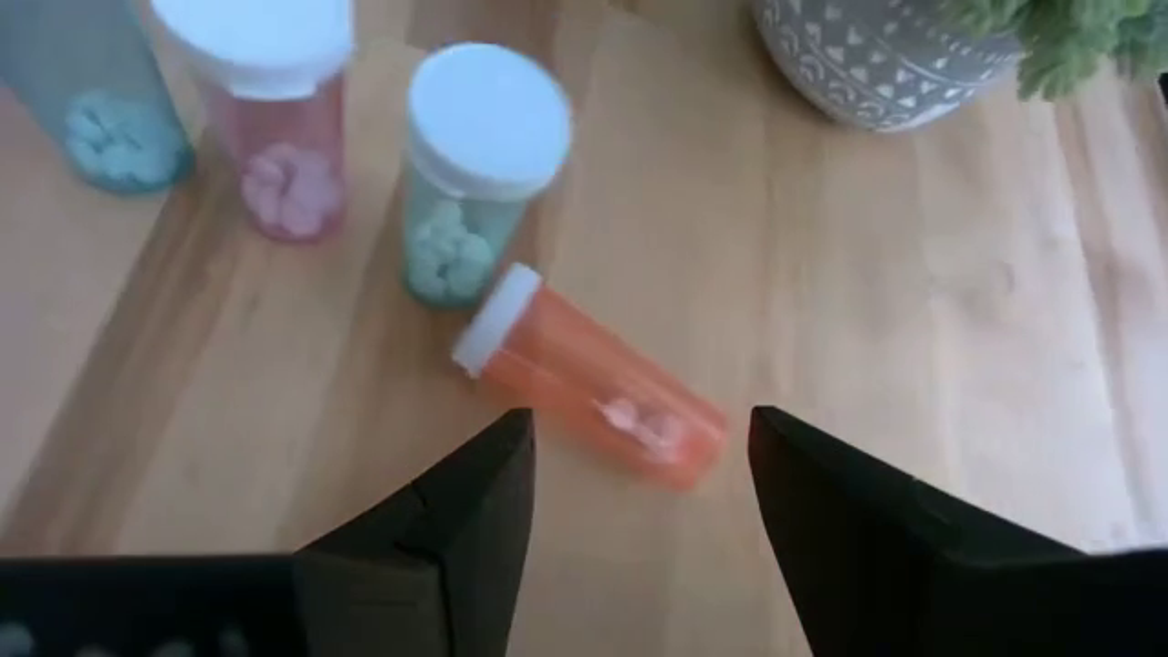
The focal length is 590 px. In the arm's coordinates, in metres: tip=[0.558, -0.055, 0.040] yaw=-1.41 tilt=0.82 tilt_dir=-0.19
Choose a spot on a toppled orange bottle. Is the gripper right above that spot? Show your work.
Toppled orange bottle: at (594, 382)
Going straight down, the gripper lands at: (582, 464)
Offset right in the picture: about -0.001 m
Offset up in the picture: about 0.017 m
Picture right, in the arm's axes = (cos(yaw), sin(yaw)) = (cos(-1.41), sin(-1.41)) = (0.160, -0.987)
Picture up, in the arm's axes = (-sin(yaw), cos(yaw)) = (0.987, 0.160)
Move = offset right * picture right + offset up * picture up = -0.001 * (0.160, -0.987) + 0.017 * (0.987, 0.160) = (0.017, 0.004) m
Goal = tip + move = (0.558, -0.055) + (0.017, 0.004) = (0.575, -0.051) m
Distance to move = sqrt(0.017^2 + 0.004^2) = 0.017 m
Lined up (within 0.02 m)? 0.017 < 0.02, so yes
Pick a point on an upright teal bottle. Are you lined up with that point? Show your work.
Upright teal bottle: at (464, 174)
Going straight down, the gripper lands at: (582, 464)
Offset right in the picture: about -0.041 m
Offset up in the picture: about 0.031 m
Picture right, in the arm's axes = (cos(yaw), sin(yaw)) = (cos(-1.41), sin(-1.41)) = (0.160, -0.987)
Picture up, in the arm's axes = (-sin(yaw), cos(yaw)) = (0.987, 0.160)
Move = offset right * picture right + offset up * picture up = -0.041 * (0.160, -0.987) + 0.031 * (0.987, 0.160) = (0.024, 0.045) m
Goal = tip + move = (0.558, -0.055) + (0.024, 0.045) = (0.582, -0.010) m
Distance to move = sqrt(0.024^2 + 0.045^2) = 0.051 m
Lined up (within 0.02 m)? 0.051 >= 0.02, so no
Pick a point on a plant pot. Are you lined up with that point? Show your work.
Plant pot: at (876, 53)
Going straight down, the gripper lands at: (582, 464)
Offset right in the picture: about 0.076 m
Offset up in the picture: about 0.119 m
Picture right, in the arm's axes = (cos(yaw), sin(yaw)) = (cos(-1.41), sin(-1.41)) = (0.160, -0.987)
Picture up, in the arm's axes = (-sin(yaw), cos(yaw)) = (0.987, 0.160)
Move = offset right * picture right + offset up * picture up = 0.076 * (0.160, -0.987) + 0.119 * (0.987, 0.160) = (0.130, -0.056) m
Goal = tip + move = (0.558, -0.055) + (0.130, -0.056) = (0.688, -0.111) m
Distance to move = sqrt(0.130^2 + (-0.056)^2) = 0.142 m
Lined up (within 0.02 m)? 0.142 >= 0.02, so no
